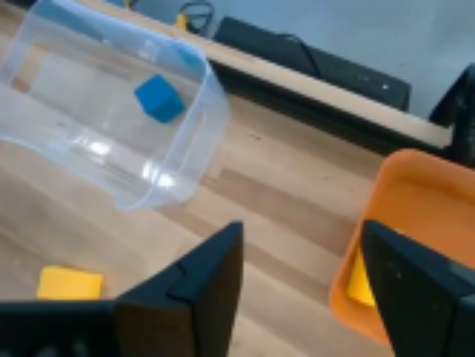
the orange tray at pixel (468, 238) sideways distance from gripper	Right 149 millimeters.
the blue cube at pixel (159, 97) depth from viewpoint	306 millimeters.
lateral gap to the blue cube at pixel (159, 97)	Left 122 millimeters.
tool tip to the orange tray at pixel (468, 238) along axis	136 millimeters.
